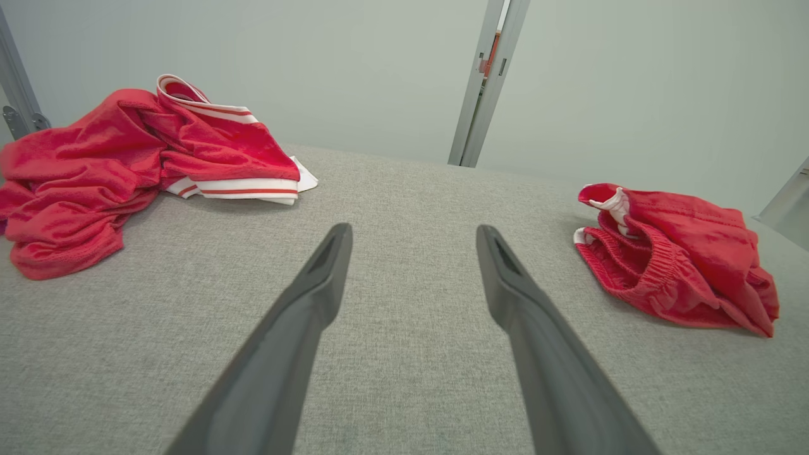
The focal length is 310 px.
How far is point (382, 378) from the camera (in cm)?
18.5
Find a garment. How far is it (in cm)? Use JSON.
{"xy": [670, 253], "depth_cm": 23.6}
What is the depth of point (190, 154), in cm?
28.1
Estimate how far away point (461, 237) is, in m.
0.304
